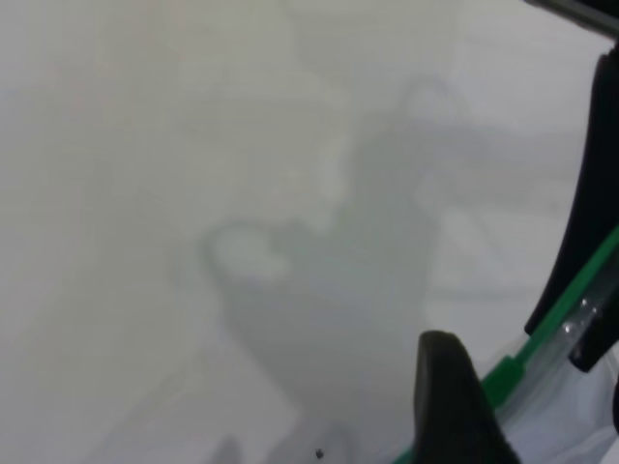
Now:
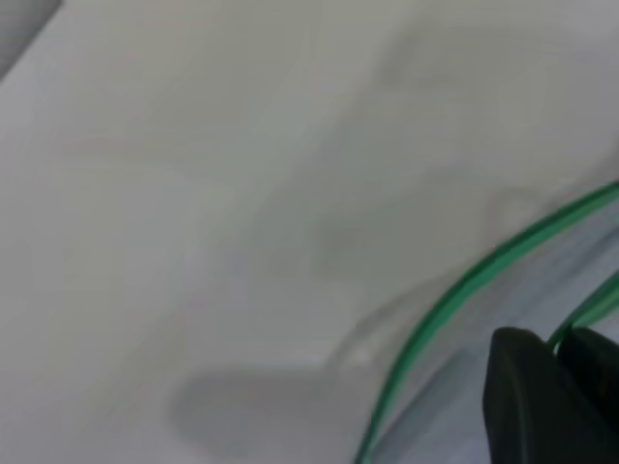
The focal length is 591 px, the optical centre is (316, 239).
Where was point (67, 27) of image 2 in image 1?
out of view
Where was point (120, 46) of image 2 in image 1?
out of view
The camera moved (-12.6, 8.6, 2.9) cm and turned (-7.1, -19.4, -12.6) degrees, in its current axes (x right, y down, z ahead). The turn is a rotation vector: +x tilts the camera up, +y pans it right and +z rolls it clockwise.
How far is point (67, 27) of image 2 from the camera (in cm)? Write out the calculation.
In image 1: out of view, so can't triangulate
Depth: about 29.0 cm
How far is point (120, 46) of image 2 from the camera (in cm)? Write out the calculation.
In image 1: out of view, so can't triangulate
Depth: about 28.5 cm
